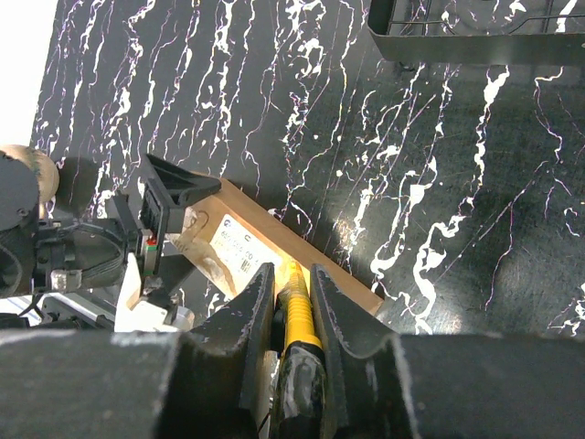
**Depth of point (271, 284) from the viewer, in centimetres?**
11.5 cm

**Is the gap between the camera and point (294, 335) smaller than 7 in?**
Yes

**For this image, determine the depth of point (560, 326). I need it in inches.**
11.0 in

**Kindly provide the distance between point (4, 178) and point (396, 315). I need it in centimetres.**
31.8 cm

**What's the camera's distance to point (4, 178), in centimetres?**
21.2 cm

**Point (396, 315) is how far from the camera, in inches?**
13.3 in

